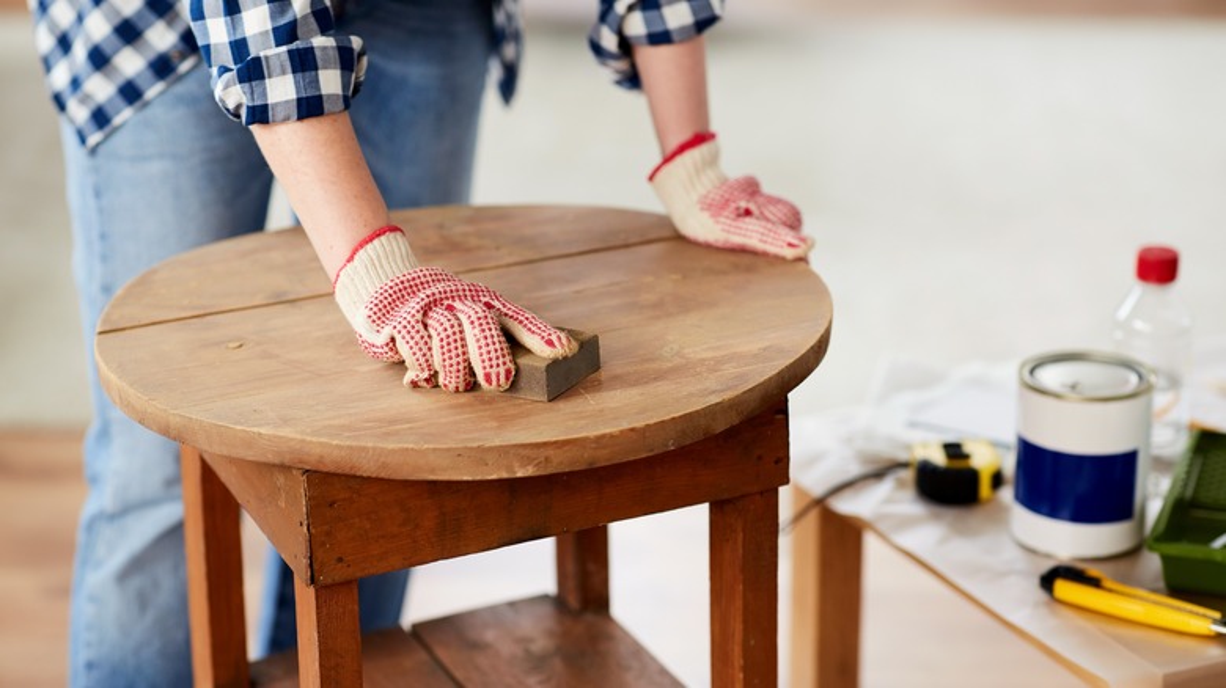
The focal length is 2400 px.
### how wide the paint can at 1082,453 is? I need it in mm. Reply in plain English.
Measured across, the paint can at 1082,453 comes to 101mm.

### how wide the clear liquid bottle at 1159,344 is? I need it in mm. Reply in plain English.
Measured across, the clear liquid bottle at 1159,344 comes to 66mm.

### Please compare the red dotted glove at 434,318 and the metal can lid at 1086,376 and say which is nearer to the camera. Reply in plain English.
Between the red dotted glove at 434,318 and the metal can lid at 1086,376, the lens is nearest to the red dotted glove.

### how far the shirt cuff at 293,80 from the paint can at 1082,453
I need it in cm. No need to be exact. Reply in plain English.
The direct distance between the shirt cuff at 293,80 and the paint can at 1082,453 works out to 67cm.

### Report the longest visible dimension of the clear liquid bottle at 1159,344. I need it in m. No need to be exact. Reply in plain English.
Lengthwise, the clear liquid bottle at 1159,344 comes in at around 0.19m.

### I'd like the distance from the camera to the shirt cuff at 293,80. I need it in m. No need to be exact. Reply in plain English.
From the lens, the shirt cuff at 293,80 is about 1.61m away.

